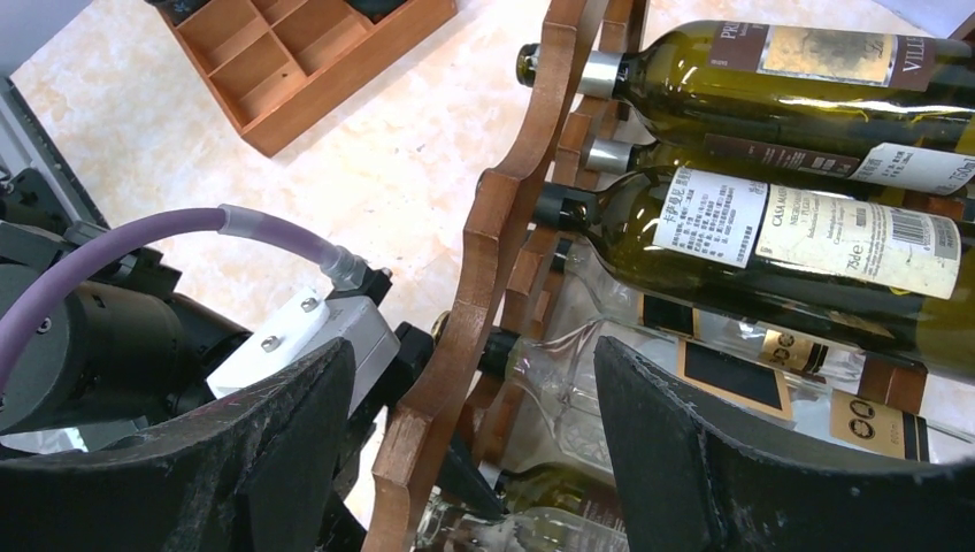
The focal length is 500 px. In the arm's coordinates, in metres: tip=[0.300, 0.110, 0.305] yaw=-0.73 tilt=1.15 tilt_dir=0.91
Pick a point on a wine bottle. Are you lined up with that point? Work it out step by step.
Wine bottle: at (780, 350)
Where the gripper would land if it went straight down: (518, 380)
Error right in the image ≈ 0.170 m
Error up in the image ≈ 0.023 m
Image right, in the arm's axes = (cos(yaw), sin(yaw)) = (cos(-0.73), sin(-0.73)) = (0.745, -0.667)
Image up, in the arm's axes = (-sin(yaw), cos(yaw)) = (0.667, 0.745)
Move = error right × image right + error up × image up = 0.170 × (0.745, -0.667) + 0.023 × (0.667, 0.745) = (0.142, -0.096) m
Target = tip + move = (0.300, 0.110) + (0.142, -0.096) = (0.442, 0.014) m
Length of the move = √(0.142² + (-0.096)²) = 0.171 m
Lined up (within 0.02 m)? 0.171 ≥ 0.02, so no
